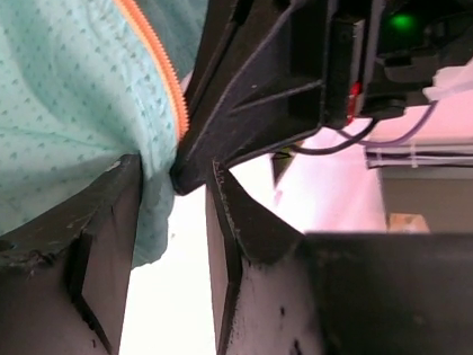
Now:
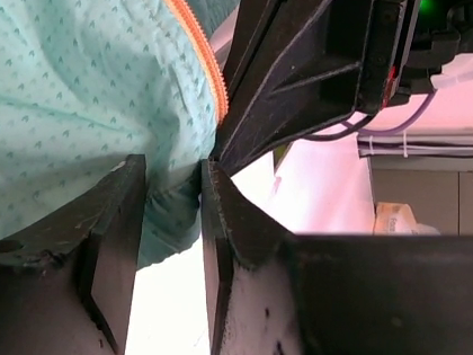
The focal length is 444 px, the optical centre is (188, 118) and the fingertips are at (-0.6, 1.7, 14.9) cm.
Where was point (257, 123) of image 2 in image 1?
[218, 139]
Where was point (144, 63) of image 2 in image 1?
[110, 82]
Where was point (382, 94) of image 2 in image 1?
[345, 110]
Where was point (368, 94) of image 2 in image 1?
[334, 110]
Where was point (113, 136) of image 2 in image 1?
[88, 149]
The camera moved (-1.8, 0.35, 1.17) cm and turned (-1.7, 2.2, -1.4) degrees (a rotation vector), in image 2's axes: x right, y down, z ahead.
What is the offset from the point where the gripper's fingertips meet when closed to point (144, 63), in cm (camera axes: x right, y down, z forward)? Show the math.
Same point in image 1: (110, 82)
Lens distortion: small
With the camera's turn undone = (110, 82) rotated by (1.7, -2.2, 1.4) degrees = (93, 66)
Parallax in x = 93 − 144 = -51 px
Pixels from centre = 93 − 188 = -95 px
Depth = (focal length × move right − pixels from centre × move ahead) ÷ parallax = (444 × (-1.8) − (-95) × 1.17) ÷ (-51) = (-799.2 − (-111.15)) ÷ (-51) = -688.05 ÷ (-51) = 13.5 cm
Right of the camera = (x − centre x) × depth ÷ focal length = (144 − 188) × 13.5 ÷ 444 = -1.3 cm
Down from the camera = (y − centre y) × depth ÷ focal length = (63 − 118) × 13.5 ÷ 444 = -1.7 cm
Offset = (right, down, depth) − fingertips = (-1.3, -1.7, 13.5) − (-0.6, 1.7, 14.9) = (-0.7, -3.4, -1.4) cm
Would closing now pinch that exact spot? no
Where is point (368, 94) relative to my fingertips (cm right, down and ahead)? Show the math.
Same point in image 1: (334, 110)
Lens distortion: small
With the camera's turn undone = (334, 110) rotated by (1.7, -2.2, 1.4) degrees = (316, 100)
Parallax in x = 316 − 368 = -52 px
Pixels from centre = 316 − 188 = 128 px
Depth = (focal length × move right − pixels from centre × move ahead) ÷ parallax = (444 × (-1.8) − 128 × 1.17) ÷ (-52) = (-799.2 − 149.76) ÷ (-52) = -948.96 ÷ (-52) = 18.2 cm
Right of the camera = (x − centre x) × depth ÷ focal length = (368 − 188) × 18.2 ÷ 444 = 7.4 cm
Down from the camera = (y − centre y) × depth ÷ focal length = (94 − 118) × 18.2 ÷ 444 = -1.0 cm
Offset = (right, down, depth) − fingertips = (7.4, -1.0, 18.2) − (-0.6, 1.7, 14.9) = (8.0, -2.7, 3.3) cm
Would closing now pinch that exact spot? no
